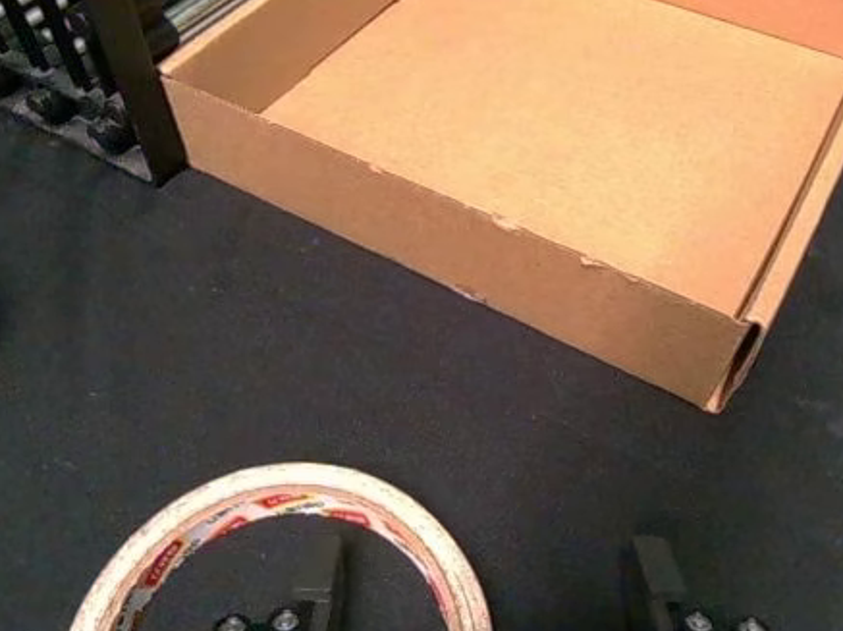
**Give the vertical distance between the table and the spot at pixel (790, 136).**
Its height is 0.0 inches.

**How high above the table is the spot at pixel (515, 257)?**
Its height is 1.1 inches.

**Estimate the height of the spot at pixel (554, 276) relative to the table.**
Its height is 1.0 inches.

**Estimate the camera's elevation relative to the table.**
The camera is at 7.0 inches.

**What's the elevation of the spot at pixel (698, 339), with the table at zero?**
Its height is 1.1 inches.

